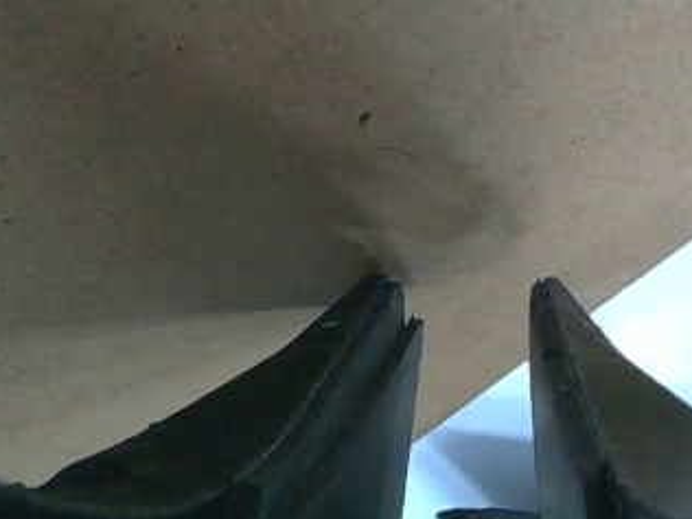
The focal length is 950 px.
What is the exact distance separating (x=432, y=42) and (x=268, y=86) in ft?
0.067

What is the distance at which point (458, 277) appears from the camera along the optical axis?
16.2cm

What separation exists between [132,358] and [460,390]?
7.6 centimetres

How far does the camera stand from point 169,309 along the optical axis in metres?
0.144

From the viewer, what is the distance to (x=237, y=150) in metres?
0.120

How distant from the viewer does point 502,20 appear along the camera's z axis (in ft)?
0.377

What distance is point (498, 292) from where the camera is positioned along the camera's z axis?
0.171 metres

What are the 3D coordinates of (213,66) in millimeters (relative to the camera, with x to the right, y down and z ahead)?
(-14, -22, 107)

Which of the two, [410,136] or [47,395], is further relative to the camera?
[47,395]

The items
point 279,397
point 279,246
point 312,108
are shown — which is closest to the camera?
point 279,397

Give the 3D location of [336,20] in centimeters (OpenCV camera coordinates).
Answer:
(-0.1, -2.7, 10.7)

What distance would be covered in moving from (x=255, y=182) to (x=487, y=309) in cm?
6.4

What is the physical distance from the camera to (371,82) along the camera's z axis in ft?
0.384

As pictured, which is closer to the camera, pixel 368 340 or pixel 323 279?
pixel 368 340

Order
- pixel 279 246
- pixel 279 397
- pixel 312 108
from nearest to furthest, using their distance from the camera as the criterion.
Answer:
pixel 279 397 → pixel 312 108 → pixel 279 246

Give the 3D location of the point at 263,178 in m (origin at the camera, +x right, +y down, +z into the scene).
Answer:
(-0.010, -0.011, 0.126)

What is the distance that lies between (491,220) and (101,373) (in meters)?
0.064

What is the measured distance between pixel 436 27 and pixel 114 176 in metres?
0.042

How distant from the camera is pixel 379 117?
12.3cm

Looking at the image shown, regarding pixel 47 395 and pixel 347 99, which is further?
pixel 47 395

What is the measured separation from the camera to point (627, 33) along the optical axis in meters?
0.124

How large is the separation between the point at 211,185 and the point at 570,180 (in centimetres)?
5.8

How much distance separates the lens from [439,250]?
153 millimetres
